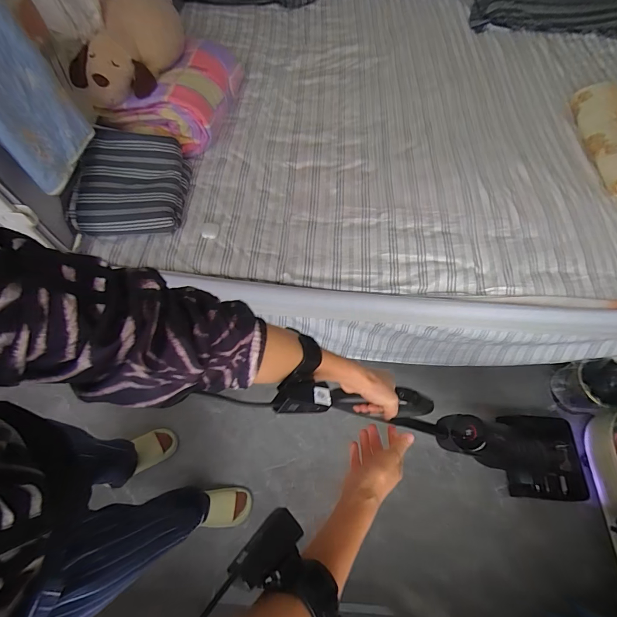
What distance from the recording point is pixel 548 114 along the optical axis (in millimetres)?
1218

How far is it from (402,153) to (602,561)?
4.644 feet

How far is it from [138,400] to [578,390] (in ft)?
4.605

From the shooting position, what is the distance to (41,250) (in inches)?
9.05

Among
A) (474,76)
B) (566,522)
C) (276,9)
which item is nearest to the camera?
(566,522)

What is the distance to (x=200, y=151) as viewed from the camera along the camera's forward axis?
108.7 cm

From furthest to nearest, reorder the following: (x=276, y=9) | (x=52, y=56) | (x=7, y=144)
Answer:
(x=276, y=9) > (x=52, y=56) > (x=7, y=144)

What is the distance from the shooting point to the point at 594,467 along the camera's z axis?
45.92 inches

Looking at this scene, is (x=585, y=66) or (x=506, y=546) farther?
(x=585, y=66)

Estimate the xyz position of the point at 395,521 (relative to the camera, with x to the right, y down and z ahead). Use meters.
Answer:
(0.296, 0.722, 1.186)

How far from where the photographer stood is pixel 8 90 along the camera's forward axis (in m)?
0.649

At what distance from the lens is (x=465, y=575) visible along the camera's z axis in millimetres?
1131

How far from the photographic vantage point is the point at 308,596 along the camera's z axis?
296 millimetres

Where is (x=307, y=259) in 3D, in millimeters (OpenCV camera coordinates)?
(-4, -136, 963)

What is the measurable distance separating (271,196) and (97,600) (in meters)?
0.959

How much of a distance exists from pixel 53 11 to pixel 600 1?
6.662 feet

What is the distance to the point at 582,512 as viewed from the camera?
112.5 cm

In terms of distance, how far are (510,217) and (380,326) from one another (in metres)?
0.499

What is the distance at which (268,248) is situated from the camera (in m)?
0.971

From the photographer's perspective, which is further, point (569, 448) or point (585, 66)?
point (585, 66)

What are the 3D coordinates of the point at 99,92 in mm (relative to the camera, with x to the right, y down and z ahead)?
(-577, -594, 964)

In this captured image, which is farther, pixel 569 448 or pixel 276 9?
pixel 276 9

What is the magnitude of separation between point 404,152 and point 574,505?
1.284m
